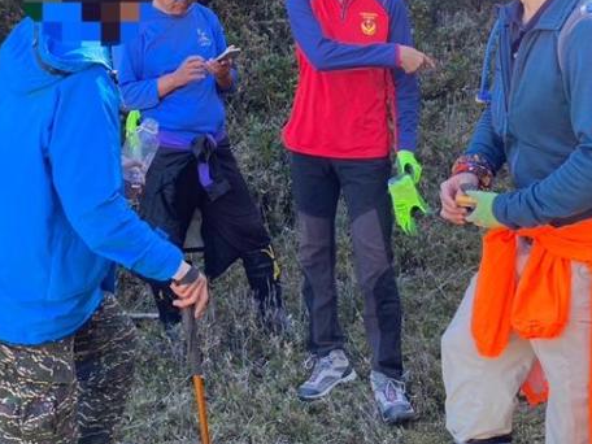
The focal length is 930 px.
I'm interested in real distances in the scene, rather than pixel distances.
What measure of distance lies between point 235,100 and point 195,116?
2.39m

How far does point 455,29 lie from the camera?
26.1 ft

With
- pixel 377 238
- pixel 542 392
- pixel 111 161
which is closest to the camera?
pixel 111 161

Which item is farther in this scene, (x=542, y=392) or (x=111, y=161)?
(x=542, y=392)

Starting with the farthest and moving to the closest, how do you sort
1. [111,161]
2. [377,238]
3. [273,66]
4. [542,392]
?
[273,66], [377,238], [542,392], [111,161]

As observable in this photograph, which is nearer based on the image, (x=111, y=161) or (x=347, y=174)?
(x=111, y=161)

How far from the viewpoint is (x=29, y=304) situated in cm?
268

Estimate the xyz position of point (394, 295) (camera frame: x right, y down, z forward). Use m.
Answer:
(0.42, 0.32, 4.13)

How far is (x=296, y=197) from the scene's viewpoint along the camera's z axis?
430cm

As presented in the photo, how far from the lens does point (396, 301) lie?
4152 mm

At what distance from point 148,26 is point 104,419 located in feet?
6.40

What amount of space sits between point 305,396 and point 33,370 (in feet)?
5.62

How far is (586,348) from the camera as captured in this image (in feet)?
9.14

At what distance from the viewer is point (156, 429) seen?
13.1 ft

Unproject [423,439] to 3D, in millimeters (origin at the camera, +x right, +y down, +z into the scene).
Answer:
(519, 888, 3881)

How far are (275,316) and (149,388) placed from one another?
2.71 ft

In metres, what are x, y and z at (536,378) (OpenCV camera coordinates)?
(0.77, 0.50, 3.08)

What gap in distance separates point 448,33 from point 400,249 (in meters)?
2.90

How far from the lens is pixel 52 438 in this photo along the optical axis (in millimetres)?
2839

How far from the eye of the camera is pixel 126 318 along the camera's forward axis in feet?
10.8

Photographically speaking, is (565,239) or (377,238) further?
(377,238)

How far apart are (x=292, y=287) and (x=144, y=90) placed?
1644mm

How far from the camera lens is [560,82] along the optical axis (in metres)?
2.68
